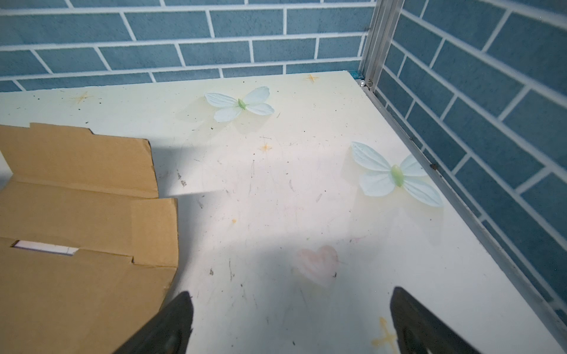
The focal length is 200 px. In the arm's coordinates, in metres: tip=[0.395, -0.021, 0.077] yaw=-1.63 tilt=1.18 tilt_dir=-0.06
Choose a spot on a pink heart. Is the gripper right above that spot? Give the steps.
Pink heart: pixel (317, 264)
Where the gripper would land: (286, 323)
Gap right in the image ≈ 0.028 m
Gap up in the image ≈ 0.040 m
Image right, in the arm's axes = (cos(yaw), sin(yaw)) = (cos(-1.63), sin(-1.63)) = (-0.059, -0.998)
Image up, in the arm's axes = (-sin(yaw), cos(yaw)) = (0.998, -0.059)
Move = gap right × image right + gap up × image up = 0.028 × (-0.059, -0.998) + 0.040 × (0.998, -0.059) = (0.038, -0.030) m
Target = tip + move = (0.395, -0.021) + (0.038, -0.030) = (0.433, -0.051) m
Distance to move = √(0.038² + (-0.030)²) = 0.048 m
Lined up (within 0.02 m)? 0.048 ≥ 0.02, so no
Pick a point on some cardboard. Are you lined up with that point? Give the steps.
Cardboard: pixel (79, 193)
Where the gripper would land: (286, 323)
Gap right in the image ≈ -0.211 m
Gap up in the image ≈ 0.107 m
Image right, in the arm's axes = (cos(yaw), sin(yaw)) = (cos(-1.63), sin(-1.63)) = (-0.059, -0.998)
Image up, in the arm's axes = (-sin(yaw), cos(yaw)) = (0.998, -0.059)
Move = gap right × image right + gap up × image up = -0.211 × (-0.059, -0.998) + 0.107 × (0.998, -0.059) = (0.119, 0.204) m
Target = tip + move = (0.395, -0.021) + (0.119, 0.204) = (0.514, 0.183) m
Distance to move = √(0.119² + 0.204²) = 0.236 m
Lined up (within 0.02 m)? 0.236 ≥ 0.02, so no
